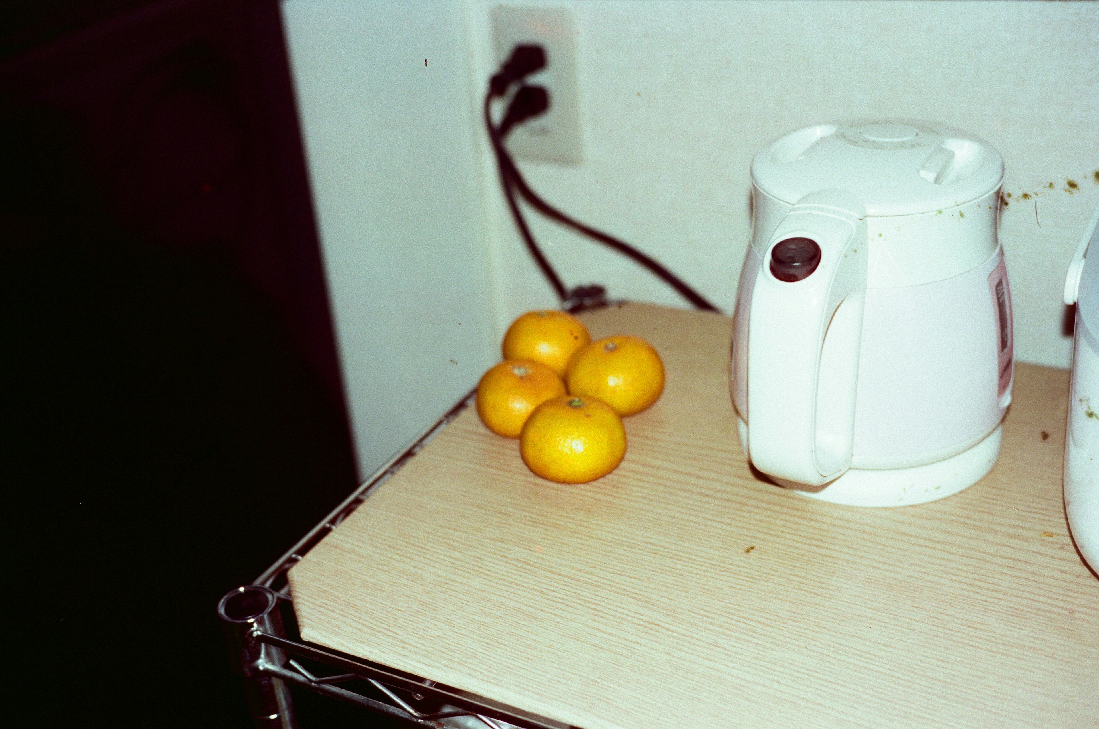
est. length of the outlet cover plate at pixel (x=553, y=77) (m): 0.123
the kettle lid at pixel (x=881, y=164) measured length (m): 0.139
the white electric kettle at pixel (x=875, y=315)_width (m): 0.149
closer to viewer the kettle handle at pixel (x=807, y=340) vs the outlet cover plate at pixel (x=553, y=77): kettle handle
